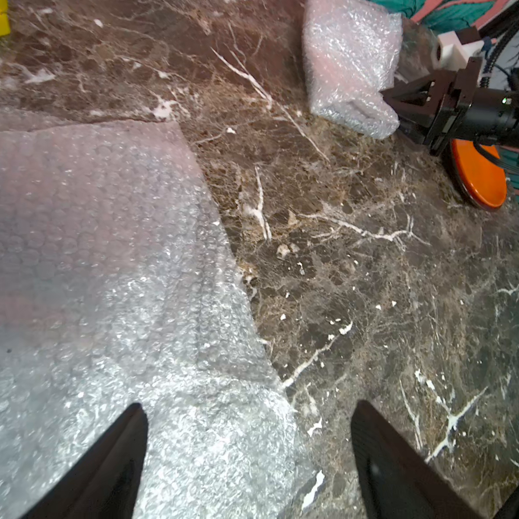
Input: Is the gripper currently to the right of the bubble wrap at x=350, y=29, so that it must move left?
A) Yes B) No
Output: B
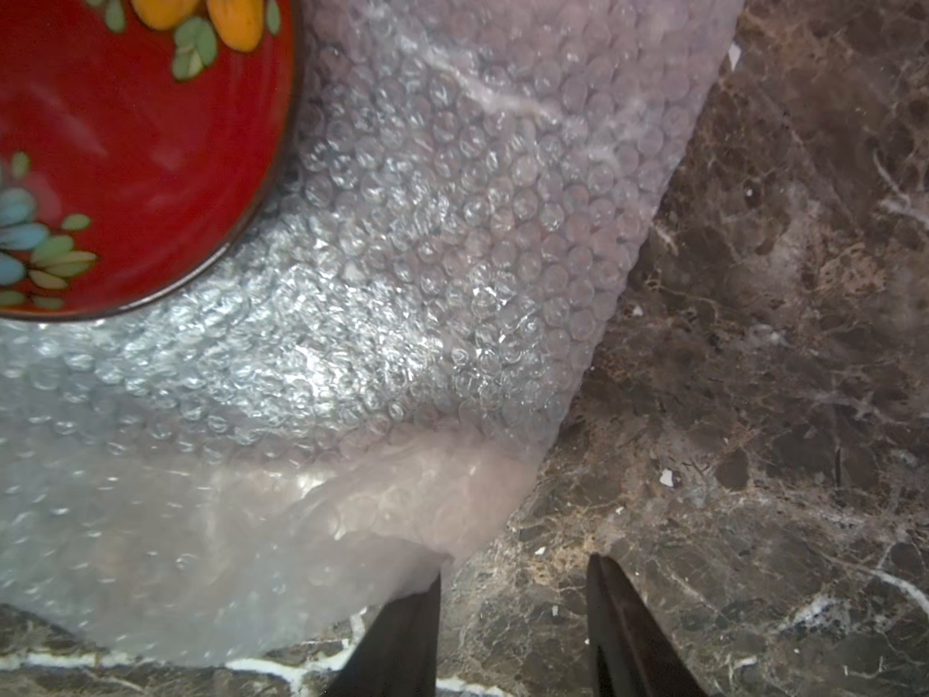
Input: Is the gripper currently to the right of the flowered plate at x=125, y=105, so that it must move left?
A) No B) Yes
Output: B
